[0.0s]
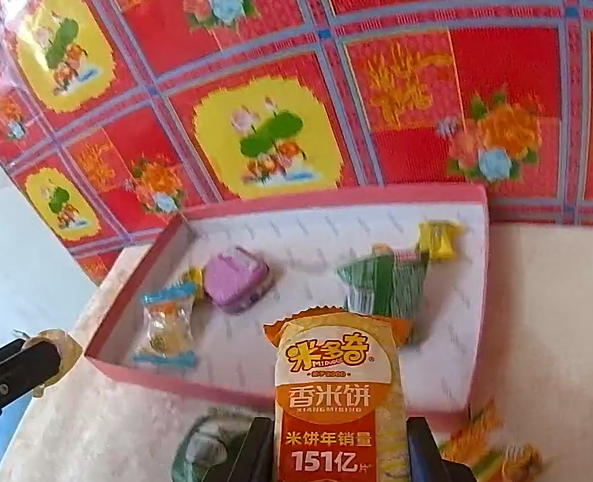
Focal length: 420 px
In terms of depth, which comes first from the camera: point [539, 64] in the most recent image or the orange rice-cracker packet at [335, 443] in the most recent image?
The orange rice-cracker packet at [335, 443] in the most recent image

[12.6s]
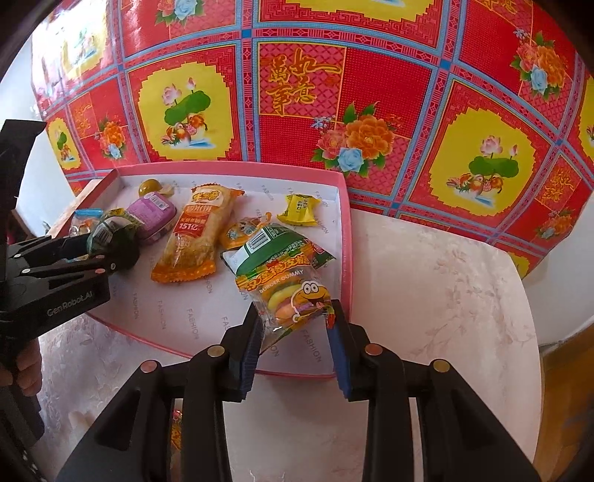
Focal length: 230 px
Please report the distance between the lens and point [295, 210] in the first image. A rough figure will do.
34 centimeters

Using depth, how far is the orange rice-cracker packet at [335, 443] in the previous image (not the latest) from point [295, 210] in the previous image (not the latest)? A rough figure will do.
26 centimeters

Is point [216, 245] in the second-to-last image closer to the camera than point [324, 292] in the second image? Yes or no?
No

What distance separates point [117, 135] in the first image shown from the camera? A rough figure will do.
35 centimeters

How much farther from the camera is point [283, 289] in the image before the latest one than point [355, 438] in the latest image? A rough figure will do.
20 centimeters

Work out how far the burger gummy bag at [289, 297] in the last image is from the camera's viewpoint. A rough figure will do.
11 centimeters

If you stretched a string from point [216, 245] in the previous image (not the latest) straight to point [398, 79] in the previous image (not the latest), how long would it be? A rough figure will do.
21 centimeters

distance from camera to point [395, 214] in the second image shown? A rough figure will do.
22 centimeters

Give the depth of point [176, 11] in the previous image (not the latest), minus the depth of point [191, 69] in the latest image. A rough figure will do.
12 centimeters

